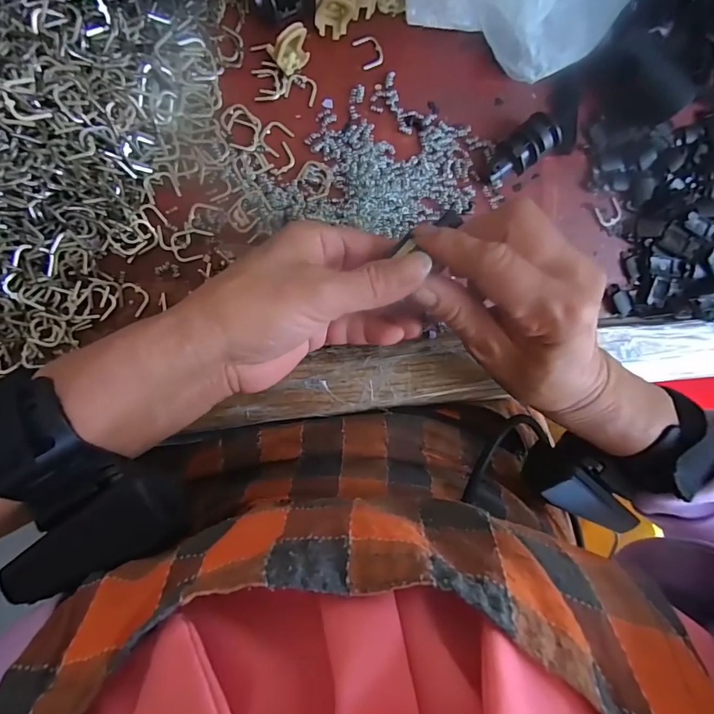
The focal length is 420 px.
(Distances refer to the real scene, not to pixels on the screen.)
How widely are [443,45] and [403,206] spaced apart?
0.363ft

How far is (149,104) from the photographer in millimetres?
229

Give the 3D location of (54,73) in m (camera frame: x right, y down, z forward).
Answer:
(-0.157, -0.147, 0.203)

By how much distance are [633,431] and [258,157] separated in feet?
0.848

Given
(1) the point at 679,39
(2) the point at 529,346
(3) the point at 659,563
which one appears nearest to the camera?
(2) the point at 529,346

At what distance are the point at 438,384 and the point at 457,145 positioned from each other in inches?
6.32

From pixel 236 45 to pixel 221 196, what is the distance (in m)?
0.093

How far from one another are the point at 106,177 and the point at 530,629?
0.898ft

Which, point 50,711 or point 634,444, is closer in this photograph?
point 50,711

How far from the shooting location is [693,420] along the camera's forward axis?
0.219 metres

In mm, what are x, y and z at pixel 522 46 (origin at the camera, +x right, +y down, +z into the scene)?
(74, -140, 183)

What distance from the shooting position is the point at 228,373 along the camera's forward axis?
0.577ft

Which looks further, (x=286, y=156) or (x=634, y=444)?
(x=286, y=156)

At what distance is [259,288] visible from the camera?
0.537ft

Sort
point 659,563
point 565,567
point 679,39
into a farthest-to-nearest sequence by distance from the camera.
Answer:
point 679,39
point 659,563
point 565,567

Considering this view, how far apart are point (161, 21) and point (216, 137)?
6.7 cm

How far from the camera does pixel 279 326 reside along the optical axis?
166 mm

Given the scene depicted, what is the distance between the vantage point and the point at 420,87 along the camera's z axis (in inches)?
10.61

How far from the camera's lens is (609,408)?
212 mm

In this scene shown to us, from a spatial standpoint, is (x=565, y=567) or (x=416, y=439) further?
(x=416, y=439)

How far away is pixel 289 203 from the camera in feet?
0.843

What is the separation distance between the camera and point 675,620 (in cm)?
15.1

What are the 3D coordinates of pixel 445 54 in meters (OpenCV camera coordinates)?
(0.058, -0.202, 0.269)
